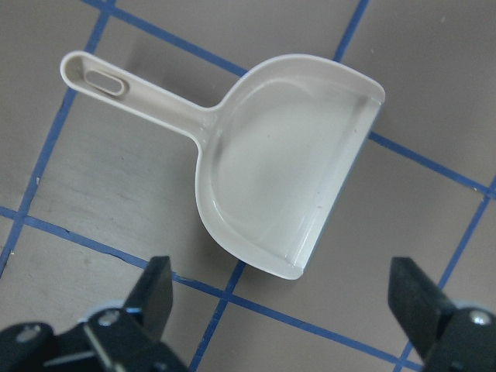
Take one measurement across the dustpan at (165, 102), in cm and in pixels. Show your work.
Real span ~ 31.0 cm
Edge pixels: (66, 55), (341, 186)
Span in the image = sqrt((341 - 66)**2 + (186 - 55)**2) = 305 px
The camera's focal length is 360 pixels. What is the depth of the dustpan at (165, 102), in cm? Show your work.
Distance from the camera = focal length * real span / span in the image = 360 * 31.0 / 305 = 36.6 cm
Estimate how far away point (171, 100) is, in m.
0.374
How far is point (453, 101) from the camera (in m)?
0.394
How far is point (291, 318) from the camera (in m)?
0.397
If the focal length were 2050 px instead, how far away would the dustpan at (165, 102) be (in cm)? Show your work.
Distance from the camera = focal length * real span / span in the image = 2050 * 31.0 / 305 = 208.4 cm
